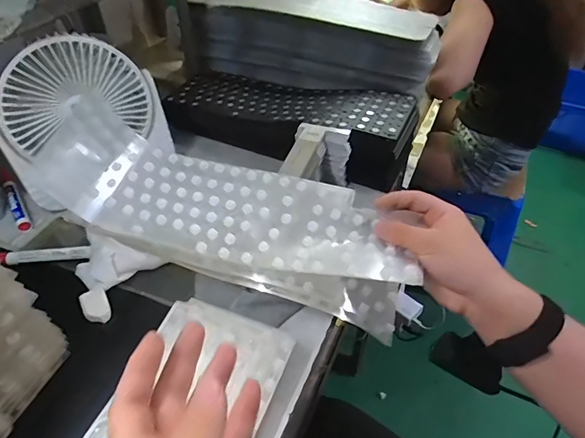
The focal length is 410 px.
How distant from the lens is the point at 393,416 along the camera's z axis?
1.24 metres

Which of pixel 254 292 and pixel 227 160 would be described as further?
pixel 227 160

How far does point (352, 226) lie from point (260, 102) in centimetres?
31.3

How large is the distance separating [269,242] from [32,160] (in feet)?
1.04

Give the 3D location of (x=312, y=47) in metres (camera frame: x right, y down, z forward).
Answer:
(0.033, -0.284, 0.686)

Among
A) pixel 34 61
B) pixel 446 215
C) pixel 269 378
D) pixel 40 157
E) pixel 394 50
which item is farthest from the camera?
pixel 394 50

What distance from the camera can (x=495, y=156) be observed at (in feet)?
3.61

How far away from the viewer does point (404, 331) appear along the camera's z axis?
2.927 feet

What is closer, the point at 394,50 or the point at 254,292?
the point at 254,292

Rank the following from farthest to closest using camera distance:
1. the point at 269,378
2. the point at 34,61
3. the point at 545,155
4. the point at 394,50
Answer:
the point at 545,155, the point at 394,50, the point at 34,61, the point at 269,378

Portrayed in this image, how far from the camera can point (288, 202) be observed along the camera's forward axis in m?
0.43

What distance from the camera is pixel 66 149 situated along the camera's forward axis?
50.3 cm

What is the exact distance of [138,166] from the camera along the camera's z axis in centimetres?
45.9

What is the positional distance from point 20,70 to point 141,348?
37.7cm

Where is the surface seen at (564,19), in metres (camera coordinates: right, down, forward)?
(0.631, -0.463, 0.959)

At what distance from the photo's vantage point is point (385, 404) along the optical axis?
1.25 m

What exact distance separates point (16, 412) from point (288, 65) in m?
0.62

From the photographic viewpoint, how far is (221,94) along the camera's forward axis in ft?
2.18

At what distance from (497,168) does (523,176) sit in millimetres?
97

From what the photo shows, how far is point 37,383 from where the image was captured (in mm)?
379

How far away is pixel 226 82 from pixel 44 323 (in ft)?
1.53

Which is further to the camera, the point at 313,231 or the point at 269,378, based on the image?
the point at 313,231

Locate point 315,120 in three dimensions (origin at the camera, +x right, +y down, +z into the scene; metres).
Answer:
(0.030, -0.133, 0.557)
